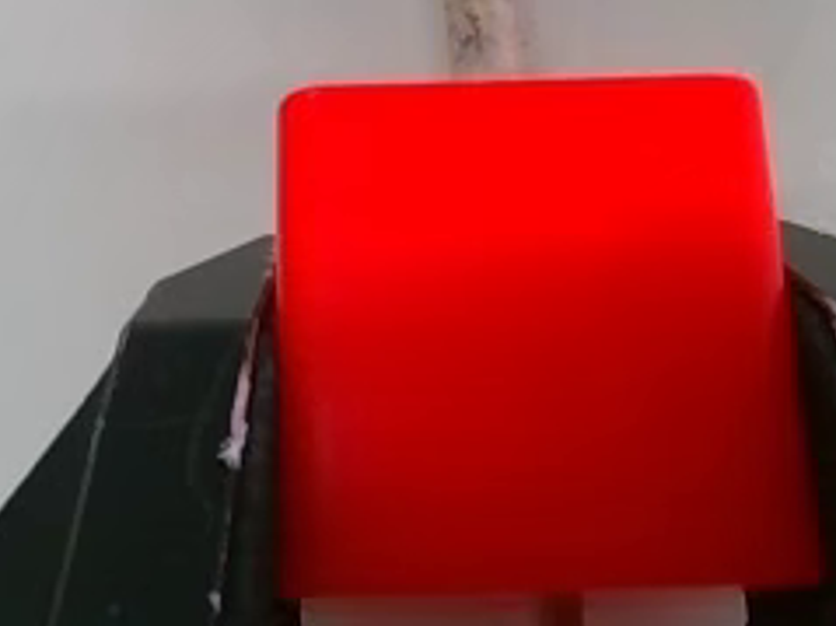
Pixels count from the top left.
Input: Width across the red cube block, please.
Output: about 1.1 inches
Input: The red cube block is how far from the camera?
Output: about 3.0 inches
